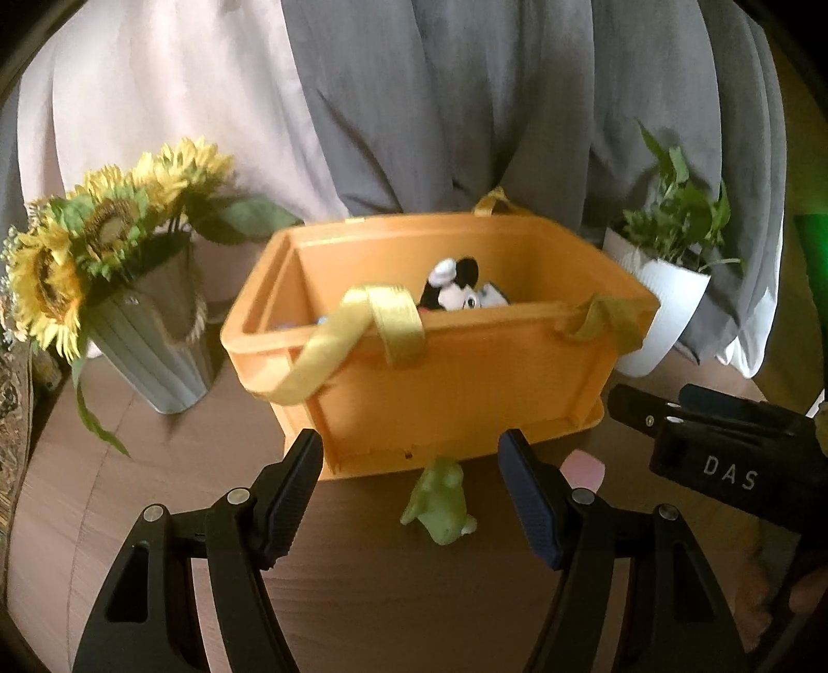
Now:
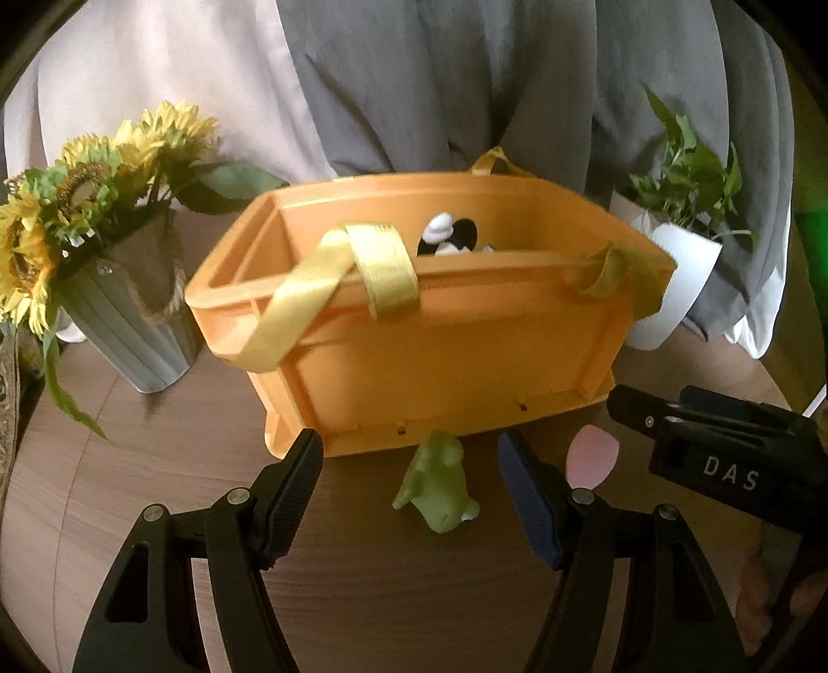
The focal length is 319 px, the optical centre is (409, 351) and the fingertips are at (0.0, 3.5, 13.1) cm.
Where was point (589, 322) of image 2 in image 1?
[577, 361]
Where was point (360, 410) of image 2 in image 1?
[372, 437]
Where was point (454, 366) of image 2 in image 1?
[456, 399]
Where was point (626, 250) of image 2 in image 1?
[608, 300]
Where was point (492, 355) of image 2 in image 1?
[491, 390]
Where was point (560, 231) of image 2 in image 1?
[556, 268]
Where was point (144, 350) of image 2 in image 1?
[165, 374]
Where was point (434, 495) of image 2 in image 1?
[437, 511]
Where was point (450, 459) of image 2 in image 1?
[452, 481]
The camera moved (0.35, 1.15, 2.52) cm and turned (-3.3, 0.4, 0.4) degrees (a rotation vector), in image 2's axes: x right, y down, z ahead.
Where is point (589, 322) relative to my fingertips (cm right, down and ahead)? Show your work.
In image 1: (577, 361)
Lens distortion: too large to triangulate
Depth ≈ 18.0 cm
Right of the camera ≈ 11.5 cm
Down from the camera ≈ -1.8 cm
From the fingertips = (right, down, depth) - fingertips = (11.5, -1.8, 18.0) - (0.0, 3.5, 13.1) = (11.5, -5.3, 4.9) cm
Is that point where the fingertips would close? no
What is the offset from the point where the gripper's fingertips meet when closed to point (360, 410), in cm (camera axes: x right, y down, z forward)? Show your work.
In image 1: (372, 437)
Lens distortion: small
Without the rotation = (372, 437) rotated by (3.3, -0.4, -0.4) degrees = (371, 418)
Parallax in x = 371 - 360 = 11 px
Pixels from centre = 371 - 409 = -38 px
Depth = (focal length * move right - pixels from centre * move ahead) / parallax = (319 * 0.35 - (-38) * 2.52) / 11 = (111.65 - (-95.76)) / 11 = 207.41 / 11 = 18.9 cm
Right of the camera = (x - centre x) * depth / focal length = (360 - 409) * 18.9 / 319 = -2.9 cm
Down from the camera = (y - centre y) * depth / focal length = (410 - 351) * 18.9 / 319 = 3.5 cm
From the fingertips = (right, down, depth) - fingertips = (-2.9, 3.5, 18.9) - (0.0, 3.5, 13.1) = (-2.9, 0.0, 5.8) cm
Is that point where the fingertips would close? no
